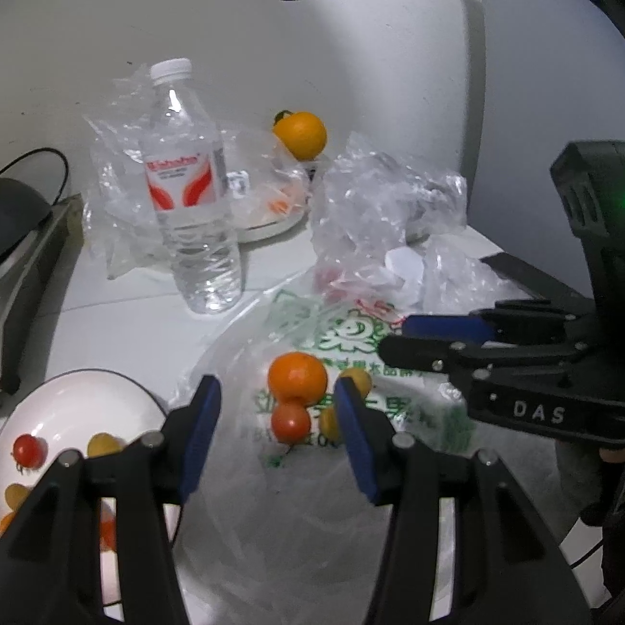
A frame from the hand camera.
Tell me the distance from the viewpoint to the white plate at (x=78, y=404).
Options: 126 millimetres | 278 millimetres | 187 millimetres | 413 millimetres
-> 187 millimetres
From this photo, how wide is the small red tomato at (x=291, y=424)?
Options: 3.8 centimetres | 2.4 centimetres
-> 2.4 centimetres
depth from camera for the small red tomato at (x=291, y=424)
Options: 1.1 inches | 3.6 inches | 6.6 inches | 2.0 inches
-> 6.6 inches
